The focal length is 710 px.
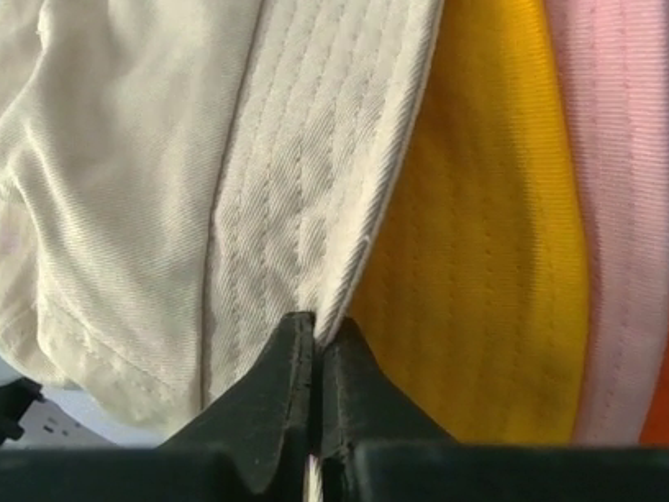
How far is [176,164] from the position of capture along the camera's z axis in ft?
0.522

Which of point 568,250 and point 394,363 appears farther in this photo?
point 394,363

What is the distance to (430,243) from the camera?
14.5cm

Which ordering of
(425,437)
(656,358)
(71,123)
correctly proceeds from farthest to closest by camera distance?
(71,123), (656,358), (425,437)

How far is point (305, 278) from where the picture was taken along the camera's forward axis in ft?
0.461

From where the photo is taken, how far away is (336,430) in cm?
8.6

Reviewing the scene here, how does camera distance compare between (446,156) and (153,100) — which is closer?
(446,156)

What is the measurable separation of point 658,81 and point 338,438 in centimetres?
8.3

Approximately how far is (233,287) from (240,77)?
47 mm

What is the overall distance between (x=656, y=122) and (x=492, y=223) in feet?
0.113

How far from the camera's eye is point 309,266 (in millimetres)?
140

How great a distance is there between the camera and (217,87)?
0.522 ft

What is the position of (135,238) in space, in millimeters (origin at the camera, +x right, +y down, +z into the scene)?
(-45, -3, 159)

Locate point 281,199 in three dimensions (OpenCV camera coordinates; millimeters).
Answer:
(-11, -10, 143)

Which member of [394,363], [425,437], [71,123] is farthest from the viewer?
[71,123]

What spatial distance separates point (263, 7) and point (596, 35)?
7.5 cm

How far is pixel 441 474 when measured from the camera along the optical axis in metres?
0.034

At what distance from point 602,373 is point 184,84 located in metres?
0.110

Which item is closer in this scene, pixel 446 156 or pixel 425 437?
pixel 425 437

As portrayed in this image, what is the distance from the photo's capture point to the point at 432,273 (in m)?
0.146

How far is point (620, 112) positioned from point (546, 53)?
0.056 feet

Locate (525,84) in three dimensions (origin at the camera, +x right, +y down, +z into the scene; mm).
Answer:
(35, -31, 131)

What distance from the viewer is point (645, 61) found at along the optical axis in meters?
0.122
